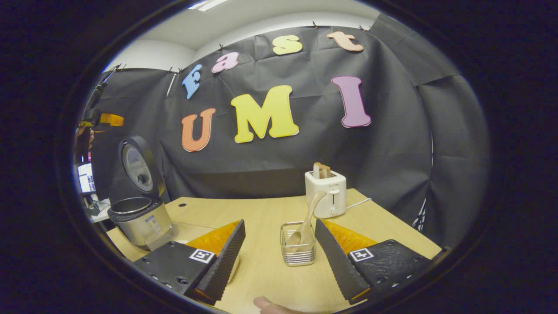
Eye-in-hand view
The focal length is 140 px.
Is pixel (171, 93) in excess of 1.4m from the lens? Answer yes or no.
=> No
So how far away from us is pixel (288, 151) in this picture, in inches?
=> 26.9in
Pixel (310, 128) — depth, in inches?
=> 25.4in
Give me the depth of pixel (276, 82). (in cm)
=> 64.2cm
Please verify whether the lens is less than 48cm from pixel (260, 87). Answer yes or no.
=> No
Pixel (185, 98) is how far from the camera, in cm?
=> 70.9cm
